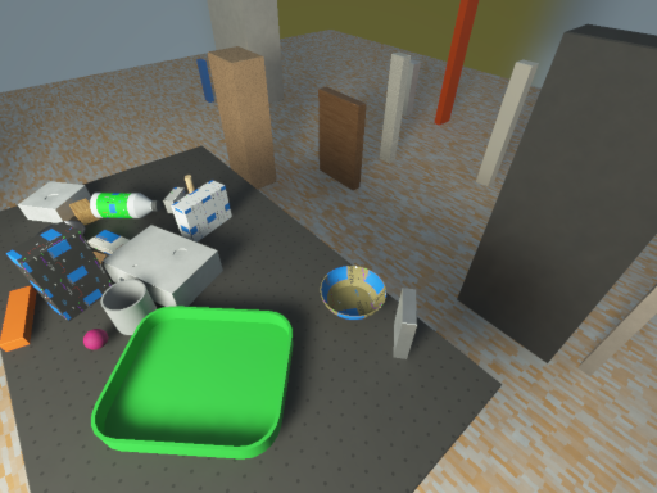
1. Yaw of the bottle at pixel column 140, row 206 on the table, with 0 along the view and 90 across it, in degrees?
90
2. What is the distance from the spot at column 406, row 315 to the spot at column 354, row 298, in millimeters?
177
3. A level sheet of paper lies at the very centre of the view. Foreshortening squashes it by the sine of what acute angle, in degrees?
43
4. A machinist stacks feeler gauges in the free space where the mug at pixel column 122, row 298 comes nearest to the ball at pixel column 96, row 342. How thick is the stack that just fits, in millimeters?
19
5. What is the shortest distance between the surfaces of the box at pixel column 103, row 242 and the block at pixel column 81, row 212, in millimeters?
83
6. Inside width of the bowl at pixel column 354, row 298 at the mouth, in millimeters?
134
